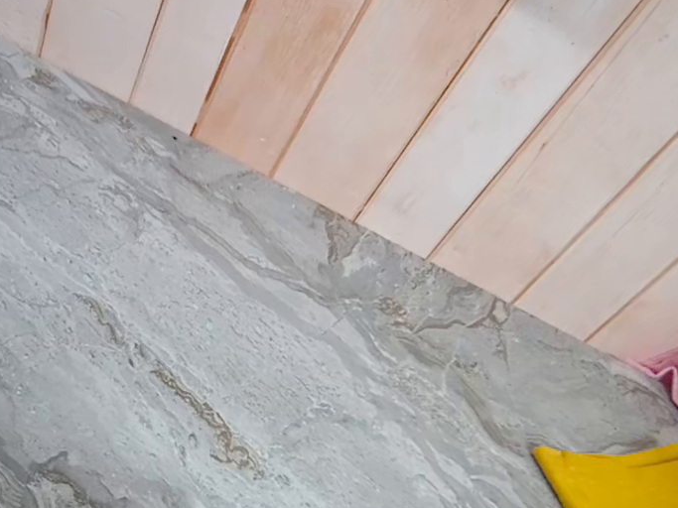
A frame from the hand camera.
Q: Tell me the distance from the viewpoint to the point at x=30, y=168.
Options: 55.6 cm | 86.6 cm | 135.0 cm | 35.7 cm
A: 35.7 cm
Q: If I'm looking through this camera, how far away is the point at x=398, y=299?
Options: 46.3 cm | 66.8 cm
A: 46.3 cm
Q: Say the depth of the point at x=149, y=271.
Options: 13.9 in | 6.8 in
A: 13.9 in
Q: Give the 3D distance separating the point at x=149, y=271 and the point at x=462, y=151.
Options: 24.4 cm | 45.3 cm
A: 24.4 cm
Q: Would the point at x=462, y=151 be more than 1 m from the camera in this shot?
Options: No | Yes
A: No
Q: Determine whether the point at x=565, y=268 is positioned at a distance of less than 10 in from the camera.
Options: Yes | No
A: No
